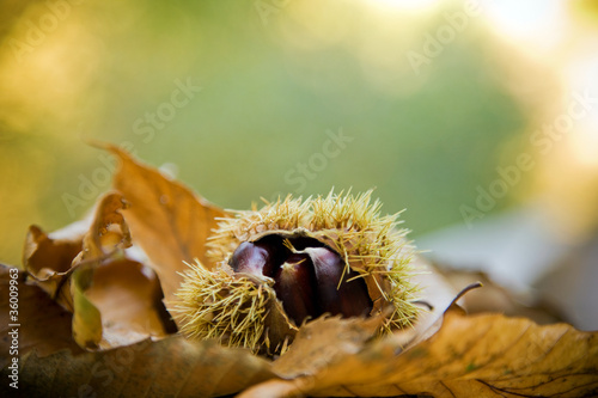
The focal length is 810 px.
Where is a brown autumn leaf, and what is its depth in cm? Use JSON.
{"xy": [164, 219], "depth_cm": 32.7}
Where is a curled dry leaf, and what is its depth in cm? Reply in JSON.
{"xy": [99, 280], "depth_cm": 30.2}
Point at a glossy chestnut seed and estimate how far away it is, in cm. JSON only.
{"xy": [297, 288], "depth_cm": 26.1}
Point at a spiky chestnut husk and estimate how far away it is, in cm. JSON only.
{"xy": [298, 270], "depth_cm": 26.3}
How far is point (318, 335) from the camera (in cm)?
22.4
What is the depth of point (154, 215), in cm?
32.7
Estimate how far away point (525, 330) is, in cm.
23.2
